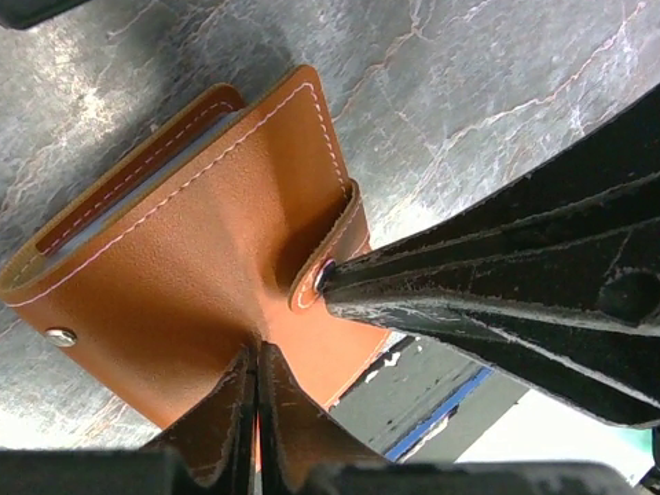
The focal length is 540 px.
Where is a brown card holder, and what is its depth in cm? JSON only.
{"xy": [191, 253], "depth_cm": 12.2}
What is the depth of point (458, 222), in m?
0.115
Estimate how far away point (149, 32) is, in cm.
11.2
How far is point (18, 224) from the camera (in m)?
0.114
